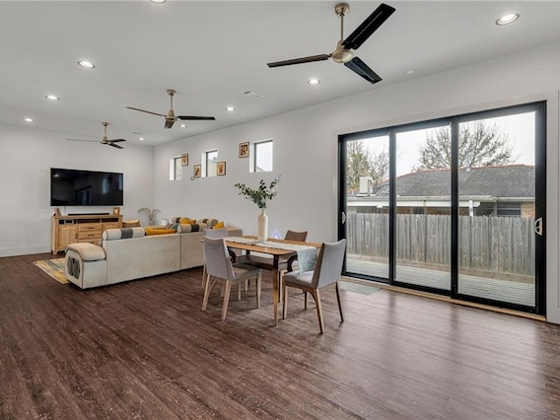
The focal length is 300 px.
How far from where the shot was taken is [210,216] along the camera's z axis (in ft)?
23.9

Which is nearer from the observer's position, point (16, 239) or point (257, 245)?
point (257, 245)

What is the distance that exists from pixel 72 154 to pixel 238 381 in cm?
803

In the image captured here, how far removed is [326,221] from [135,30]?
11.8 ft

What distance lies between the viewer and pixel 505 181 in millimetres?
3477

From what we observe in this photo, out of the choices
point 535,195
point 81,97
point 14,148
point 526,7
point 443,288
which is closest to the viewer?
point 526,7

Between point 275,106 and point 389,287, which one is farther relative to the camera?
point 275,106

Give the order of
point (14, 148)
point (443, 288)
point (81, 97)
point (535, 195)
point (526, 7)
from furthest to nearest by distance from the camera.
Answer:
point (14, 148), point (81, 97), point (443, 288), point (535, 195), point (526, 7)

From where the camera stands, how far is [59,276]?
5.07m

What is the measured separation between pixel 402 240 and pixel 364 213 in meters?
0.73

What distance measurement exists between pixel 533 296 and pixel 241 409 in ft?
11.5

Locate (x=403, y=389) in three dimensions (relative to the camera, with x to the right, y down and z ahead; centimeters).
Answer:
(85, 123, 200)

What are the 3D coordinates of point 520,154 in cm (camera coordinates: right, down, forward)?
(282, -65, 338)

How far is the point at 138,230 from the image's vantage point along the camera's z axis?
15.7ft

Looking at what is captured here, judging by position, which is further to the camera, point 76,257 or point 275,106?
point 275,106

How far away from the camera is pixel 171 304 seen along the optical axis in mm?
3763

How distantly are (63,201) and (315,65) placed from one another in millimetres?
7109

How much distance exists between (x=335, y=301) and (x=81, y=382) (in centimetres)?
274

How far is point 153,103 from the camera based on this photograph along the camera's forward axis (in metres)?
5.22

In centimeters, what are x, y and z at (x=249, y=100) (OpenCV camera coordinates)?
(-50, -185, 500)

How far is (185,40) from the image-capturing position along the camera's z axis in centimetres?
320

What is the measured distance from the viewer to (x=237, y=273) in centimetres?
333

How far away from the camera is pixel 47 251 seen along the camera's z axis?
7.39 m
